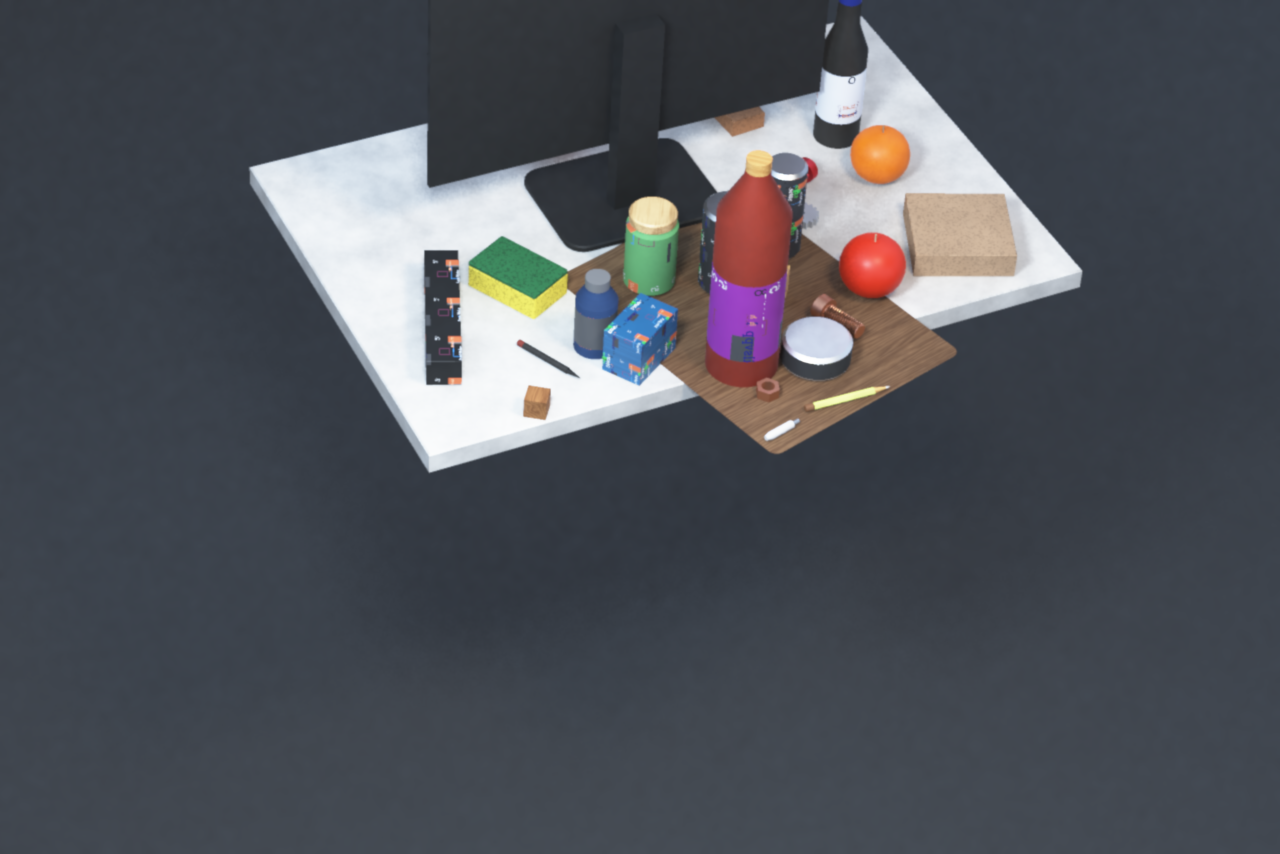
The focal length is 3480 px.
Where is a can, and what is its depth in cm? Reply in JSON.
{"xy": [816, 348], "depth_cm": 415.0}
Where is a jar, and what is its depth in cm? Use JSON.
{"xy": [651, 246], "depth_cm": 420.1}
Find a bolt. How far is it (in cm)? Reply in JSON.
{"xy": [835, 314], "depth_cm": 421.6}
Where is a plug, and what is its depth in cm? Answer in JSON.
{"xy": [781, 429], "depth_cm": 407.9}
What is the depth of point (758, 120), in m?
4.511
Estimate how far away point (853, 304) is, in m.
4.268
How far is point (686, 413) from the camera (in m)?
5.138
